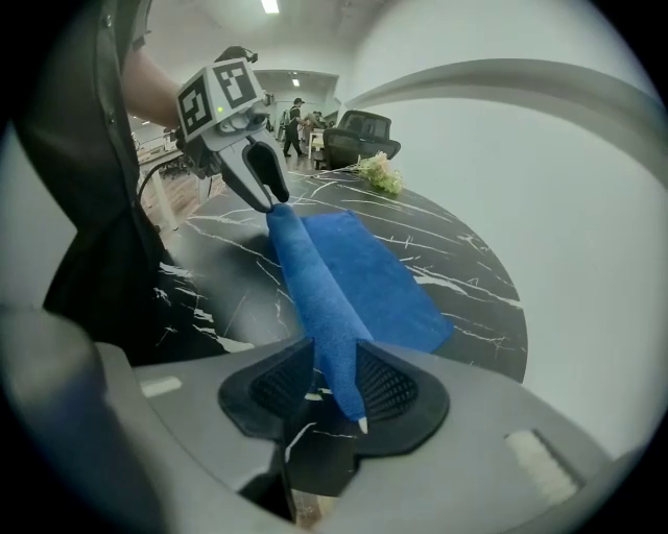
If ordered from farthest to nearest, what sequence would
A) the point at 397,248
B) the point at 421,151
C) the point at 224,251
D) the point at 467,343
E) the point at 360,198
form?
1. the point at 421,151
2. the point at 360,198
3. the point at 397,248
4. the point at 224,251
5. the point at 467,343

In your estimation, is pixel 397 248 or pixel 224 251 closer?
pixel 224 251

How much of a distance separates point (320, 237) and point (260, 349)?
8.21 inches

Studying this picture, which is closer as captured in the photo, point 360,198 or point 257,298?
point 257,298

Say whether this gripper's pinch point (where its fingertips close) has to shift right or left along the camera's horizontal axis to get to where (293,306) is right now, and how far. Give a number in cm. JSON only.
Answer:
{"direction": "left", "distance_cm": 4.2}

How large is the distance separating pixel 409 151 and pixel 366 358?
1.546 metres

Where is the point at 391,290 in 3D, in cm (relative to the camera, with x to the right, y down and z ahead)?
(7.4, 3.8, 20.6)

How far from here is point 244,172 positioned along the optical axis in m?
0.163

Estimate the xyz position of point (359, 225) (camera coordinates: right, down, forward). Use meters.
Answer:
(0.044, -0.073, 0.308)

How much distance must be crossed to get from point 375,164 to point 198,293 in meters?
0.552

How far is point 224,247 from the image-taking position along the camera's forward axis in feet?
0.710

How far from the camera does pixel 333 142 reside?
2.856ft

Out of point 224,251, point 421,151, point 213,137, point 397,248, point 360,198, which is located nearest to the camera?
point 213,137

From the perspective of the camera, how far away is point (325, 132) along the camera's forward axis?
817 mm

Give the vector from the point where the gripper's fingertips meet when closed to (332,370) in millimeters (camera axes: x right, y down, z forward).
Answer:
(3, 34, 5)

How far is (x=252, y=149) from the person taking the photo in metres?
0.174

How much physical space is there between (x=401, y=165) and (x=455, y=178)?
650mm

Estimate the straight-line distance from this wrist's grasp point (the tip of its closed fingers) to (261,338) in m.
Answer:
0.080

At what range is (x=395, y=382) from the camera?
0.209 feet

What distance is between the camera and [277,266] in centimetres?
20.7

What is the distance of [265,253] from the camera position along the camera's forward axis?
22.0 centimetres

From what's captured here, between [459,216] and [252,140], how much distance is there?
98.3cm

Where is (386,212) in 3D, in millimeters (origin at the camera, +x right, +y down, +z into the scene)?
(126, -129, 383)

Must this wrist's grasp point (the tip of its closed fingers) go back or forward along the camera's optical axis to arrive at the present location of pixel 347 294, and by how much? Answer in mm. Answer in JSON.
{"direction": "forward", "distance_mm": 84}

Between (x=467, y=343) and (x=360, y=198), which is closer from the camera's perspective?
(x=467, y=343)

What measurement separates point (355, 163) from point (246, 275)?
1.096 m

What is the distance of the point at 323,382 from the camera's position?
12.1 cm
